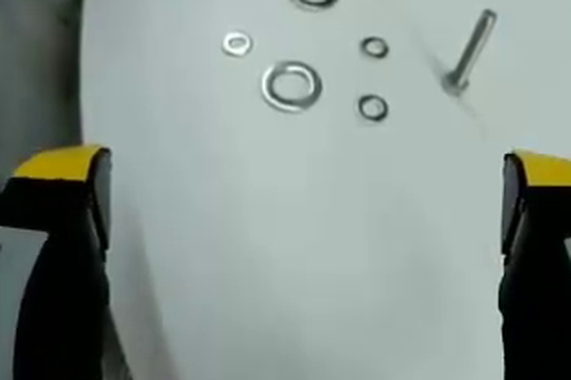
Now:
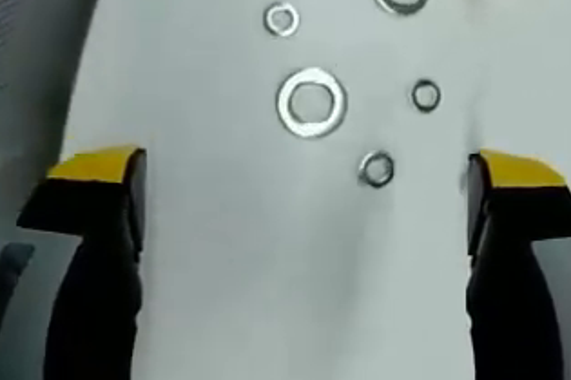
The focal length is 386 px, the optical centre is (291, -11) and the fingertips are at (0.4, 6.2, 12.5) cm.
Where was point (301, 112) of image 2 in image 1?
[285, 95]
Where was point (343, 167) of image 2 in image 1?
[341, 117]
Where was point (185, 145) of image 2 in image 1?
[203, 150]
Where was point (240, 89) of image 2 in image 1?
[228, 98]
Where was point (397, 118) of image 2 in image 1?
[363, 69]
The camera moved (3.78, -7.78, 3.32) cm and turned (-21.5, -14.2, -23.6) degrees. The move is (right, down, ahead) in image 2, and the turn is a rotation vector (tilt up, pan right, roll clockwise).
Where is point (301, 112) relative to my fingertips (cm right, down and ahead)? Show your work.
Same point in image 1: (285, 95)
Lens distortion: small
Corrected for the turn = (285, 95) rotated by (21.5, 14.2, 23.6) degrees = (367, -40)
Disparity in y = -40 - 112 = -152 px
Pixels from centre = -40 - (-11) = -29 px
Depth = (focal length × move down - pixels from centre × move ahead) / disparity = (386 × (-7.78) - (-29) × 3.32) / (-152) = (-3003.08 - (-96.28)) / (-152) = -2906.8 / (-152) = 19.1 cm
Right of the camera ≈ 0.5 cm
Down from the camera ≈ 6.4 cm
Offset = (right, down, depth) - fingertips = (0.5, 6.4, 19.1) - (0.4, 6.2, 12.5) = (0.1, 0.2, 6.6) cm
Between the fingers? no
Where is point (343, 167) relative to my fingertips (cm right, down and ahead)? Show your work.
Same point in image 1: (341, 117)
Lens distortion: large, but it mostly cancels out here
Corrected for the turn = (341, 117) rotated by (21.5, 14.2, 23.6) degrees = (409, 2)
Disparity in y = 2 - 167 = -165 px
Pixels from centre = 2 - (-11) = 13 px
Depth = (focal length × move down - pixels from centre × move ahead) / disparity = (386 × (-7.78) - 13 × 3.32) / (-165) = (-3003.08 - 43.16) / (-165) = -3046.24 / (-165) = 18.5 cm
Right of the camera ≈ 2.7 cm
Down from the camera ≈ 9.4 cm
Offset = (right, down, depth) - fingertips = (2.7, 9.4, 18.5) - (0.4, 6.2, 12.5) = (2.3, 3.2, 6.0) cm
Between the fingers? no
